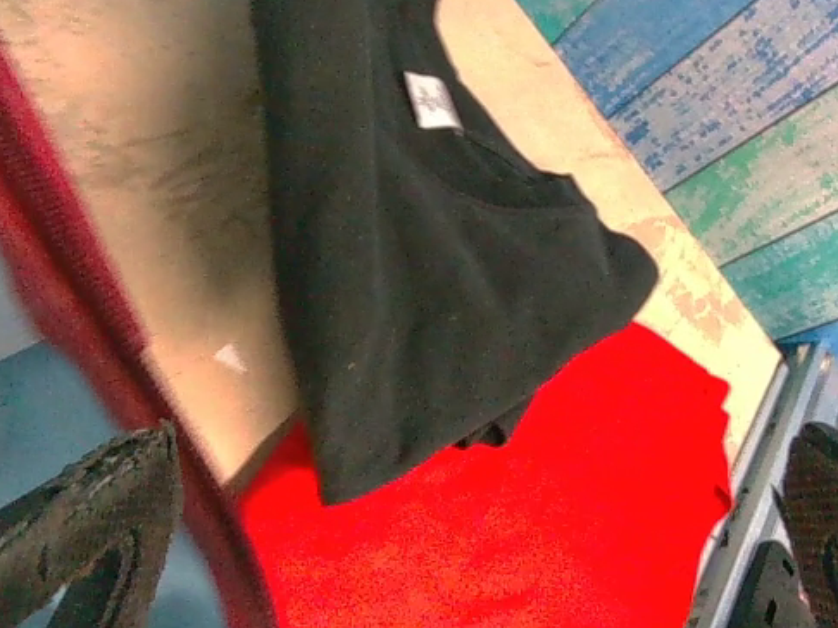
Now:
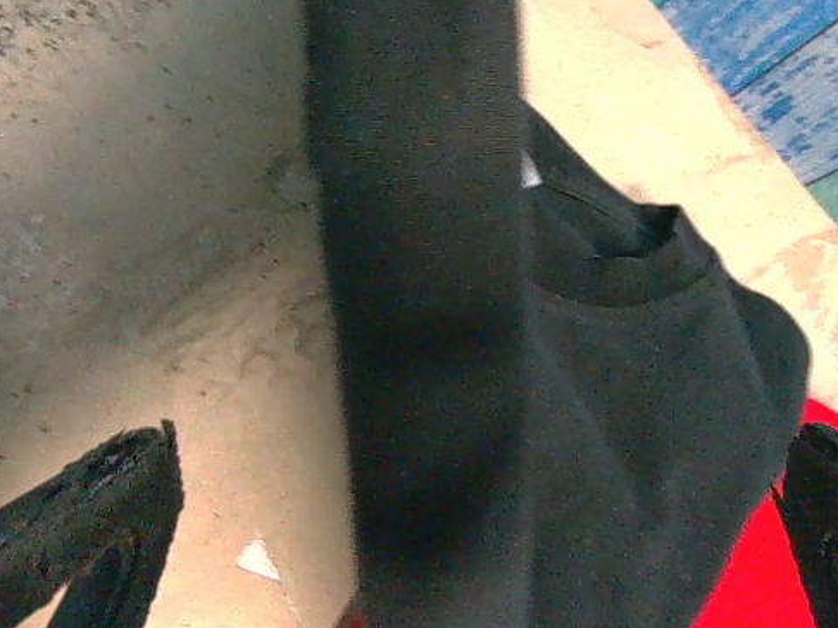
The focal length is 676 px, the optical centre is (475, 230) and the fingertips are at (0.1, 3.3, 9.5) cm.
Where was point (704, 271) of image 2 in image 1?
[576, 203]
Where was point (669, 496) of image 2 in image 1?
[521, 308]
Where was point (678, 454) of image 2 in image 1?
[534, 291]
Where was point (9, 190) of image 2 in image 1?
[58, 75]
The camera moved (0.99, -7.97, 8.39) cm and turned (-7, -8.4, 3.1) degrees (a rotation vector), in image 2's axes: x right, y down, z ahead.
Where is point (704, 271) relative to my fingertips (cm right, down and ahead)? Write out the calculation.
In image 1: (576, 203)
Lens distortion: small
Without the rotation = (576, 203) rotated by (7, 8.4, -3.1) degrees = (678, 109)
Shift in y = 109 - 271 = -162 px
Pixels from centre = 109 - 230 = -121 px
Depth = (focal length * move down - pixels from centre * move ahead) / shift = (676 * (-7.97) - (-121) * 8.39) / (-162) = (-5387.72 - (-1015.19)) / (-162) = -4372.53 / (-162) = 27.0 cm
Right of the camera = (x - centre x) * depth / focal length = (704 - 475) * 27.0 / 676 = 9.1 cm
Down from the camera = (y - centre y) * depth / focal length = (271 - 230) * 27.0 / 676 = 1.6 cm
From the fingertips = (right, down, depth) - fingertips = (9.1, 1.6, 27.0) - (0.1, 3.3, 9.5) = (9.0, -1.7, 17.5) cm
Between the fingers? no
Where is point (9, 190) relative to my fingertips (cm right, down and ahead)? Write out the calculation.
In image 1: (58, 75)
Lens distortion: small
Without the rotation = (58, 75) rotated by (7, 8.4, -3.1) degrees = (164, 20)
Shift in y = 20 - 190 = -170 px
Pixels from centre = 20 - 230 = -210 px
Depth = (focal length * move down - pixels from centre * move ahead) / shift = (676 * (-7.97) - (-210) * 8.39) / (-170) = (-5387.72 - (-1761.9)) / (-170) = -3625.82 / (-170) = 21.3 cm
Right of the camera ≈ -14.9 cm
Down from the camera ≈ -1.3 cm
From the fingertips = (right, down, depth) - fingertips = (-14.9, -1.3, 21.3) - (0.1, 3.3, 9.5) = (-15.0, -4.6, 11.8) cm
Between the fingers? no
